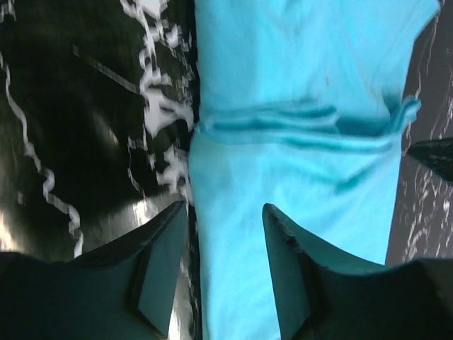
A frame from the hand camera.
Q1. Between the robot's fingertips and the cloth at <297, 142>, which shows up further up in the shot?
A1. the cloth at <297, 142>

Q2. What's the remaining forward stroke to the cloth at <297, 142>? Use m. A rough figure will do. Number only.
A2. 0.05

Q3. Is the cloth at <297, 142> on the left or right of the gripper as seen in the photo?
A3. right

